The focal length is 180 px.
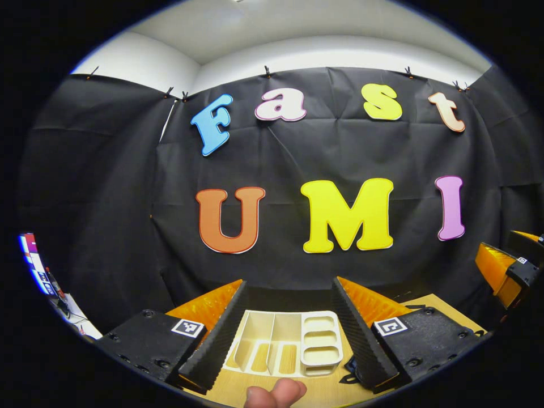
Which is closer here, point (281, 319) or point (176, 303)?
point (281, 319)

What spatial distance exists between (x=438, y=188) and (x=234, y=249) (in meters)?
0.86

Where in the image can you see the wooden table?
(328, 391)

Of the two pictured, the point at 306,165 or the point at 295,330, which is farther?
the point at 306,165

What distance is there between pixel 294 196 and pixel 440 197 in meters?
0.59

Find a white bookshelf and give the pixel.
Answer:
(288,343)

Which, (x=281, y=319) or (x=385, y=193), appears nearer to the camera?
(x=281, y=319)

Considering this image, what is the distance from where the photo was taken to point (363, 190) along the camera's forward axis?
1.828ft

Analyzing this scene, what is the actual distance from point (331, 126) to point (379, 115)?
0.685ft

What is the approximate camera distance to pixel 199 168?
2.343 feet

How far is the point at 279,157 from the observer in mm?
640

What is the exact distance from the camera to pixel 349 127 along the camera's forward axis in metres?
0.57

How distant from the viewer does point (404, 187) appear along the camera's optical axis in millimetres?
524

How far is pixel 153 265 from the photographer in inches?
25.88

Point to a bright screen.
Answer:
(36, 263)

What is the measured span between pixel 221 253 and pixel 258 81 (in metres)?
0.89

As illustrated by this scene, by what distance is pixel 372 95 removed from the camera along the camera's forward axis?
1.724ft

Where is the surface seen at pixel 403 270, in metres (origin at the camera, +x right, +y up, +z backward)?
(0.509, -0.302, -0.520)

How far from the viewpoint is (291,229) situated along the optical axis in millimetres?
620

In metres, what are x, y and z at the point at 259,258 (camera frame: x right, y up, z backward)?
(-0.049, -0.231, -0.641)
